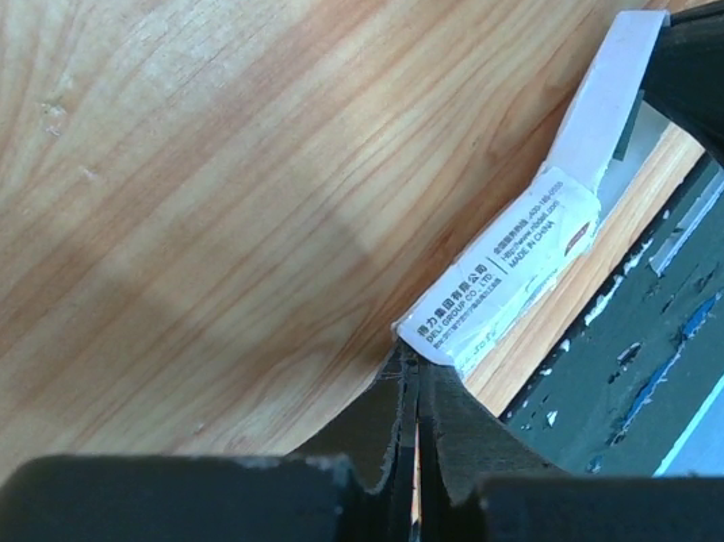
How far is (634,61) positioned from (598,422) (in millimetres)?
137

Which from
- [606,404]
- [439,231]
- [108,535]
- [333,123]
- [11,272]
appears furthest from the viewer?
[606,404]

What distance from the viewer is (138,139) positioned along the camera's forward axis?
4.07 inches

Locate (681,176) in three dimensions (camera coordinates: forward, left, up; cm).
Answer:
(19.8, -11.4, 3.4)

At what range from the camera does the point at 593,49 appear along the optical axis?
0.15 m

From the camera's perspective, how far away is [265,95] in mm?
112

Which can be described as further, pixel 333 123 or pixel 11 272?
pixel 333 123

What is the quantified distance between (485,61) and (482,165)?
2.5 centimetres

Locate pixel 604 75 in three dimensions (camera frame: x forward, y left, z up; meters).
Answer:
(0.140, -0.060, 0.049)

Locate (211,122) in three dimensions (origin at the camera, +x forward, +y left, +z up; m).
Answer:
(0.109, 0.027, 0.027)

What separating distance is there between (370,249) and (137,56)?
61 mm

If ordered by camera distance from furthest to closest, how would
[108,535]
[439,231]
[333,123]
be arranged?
[439,231], [333,123], [108,535]

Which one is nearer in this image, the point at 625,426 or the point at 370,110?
the point at 370,110

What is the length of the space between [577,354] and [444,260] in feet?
0.26

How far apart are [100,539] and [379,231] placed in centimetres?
10.8

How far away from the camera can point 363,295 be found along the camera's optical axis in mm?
140

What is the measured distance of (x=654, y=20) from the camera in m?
0.14

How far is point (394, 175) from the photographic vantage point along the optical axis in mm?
133

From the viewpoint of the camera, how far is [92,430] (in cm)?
11.6

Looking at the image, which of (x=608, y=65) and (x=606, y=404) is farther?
(x=606, y=404)

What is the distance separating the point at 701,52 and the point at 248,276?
0.372ft

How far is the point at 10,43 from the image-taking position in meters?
0.09

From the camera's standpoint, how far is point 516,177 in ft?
0.51
